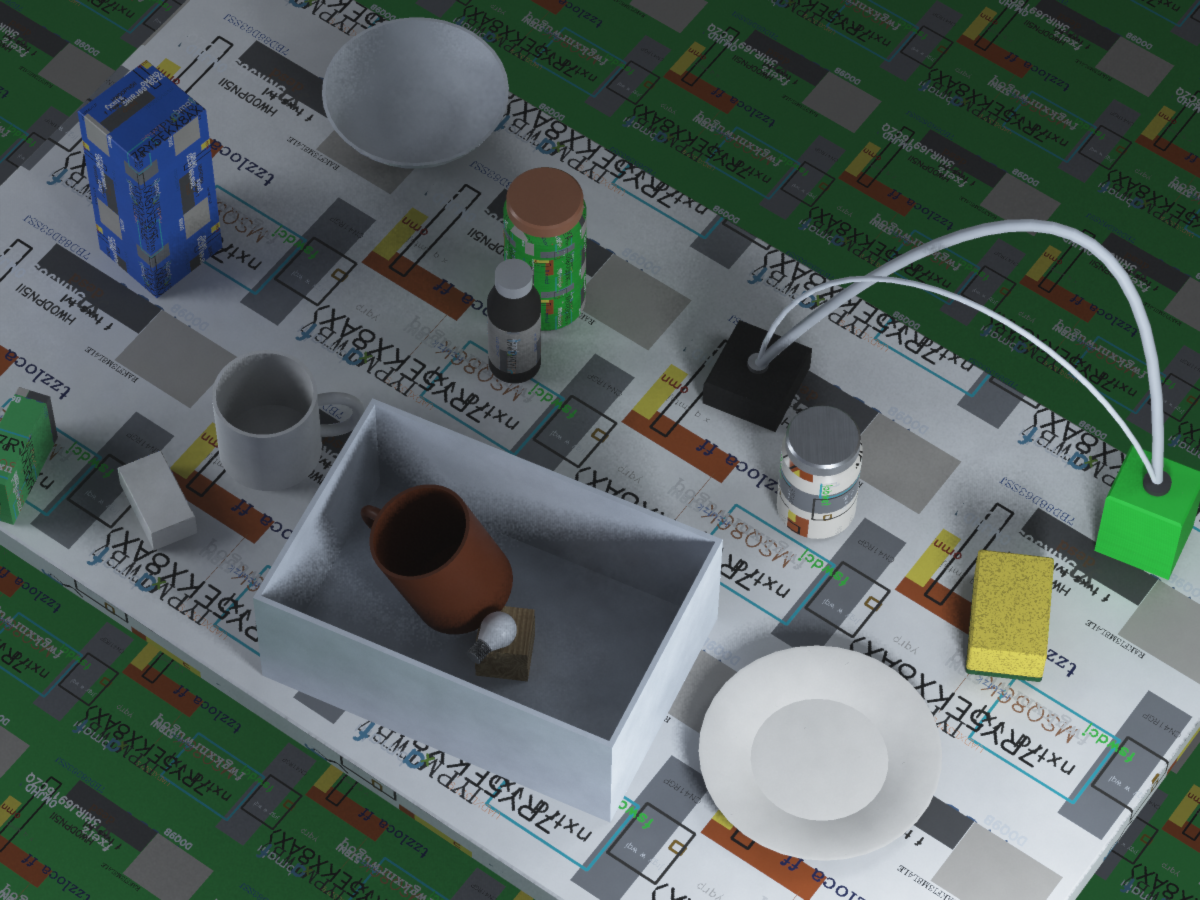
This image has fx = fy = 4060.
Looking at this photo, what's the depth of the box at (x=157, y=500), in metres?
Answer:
Approx. 3.23m.
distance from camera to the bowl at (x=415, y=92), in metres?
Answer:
Approx. 3.47m.
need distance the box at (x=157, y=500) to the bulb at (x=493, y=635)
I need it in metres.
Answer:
Approx. 0.31m.
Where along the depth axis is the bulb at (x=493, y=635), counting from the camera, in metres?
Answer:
Approx. 3.11m.
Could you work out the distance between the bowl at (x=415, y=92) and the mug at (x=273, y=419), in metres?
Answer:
Approx. 0.35m.
